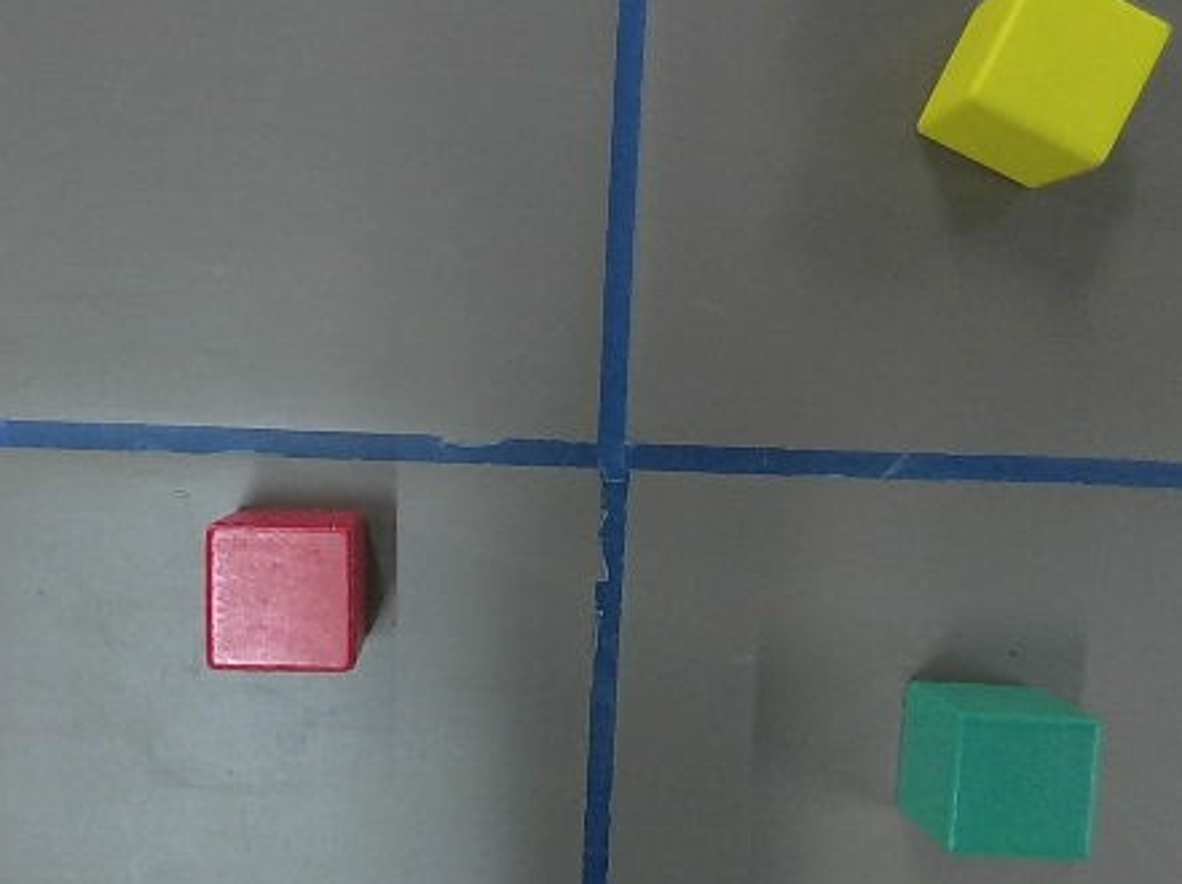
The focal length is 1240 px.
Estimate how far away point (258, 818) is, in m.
0.470
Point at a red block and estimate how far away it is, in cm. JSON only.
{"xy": [290, 569], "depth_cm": 40.7}
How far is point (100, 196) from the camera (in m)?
0.448
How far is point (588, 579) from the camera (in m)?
0.461
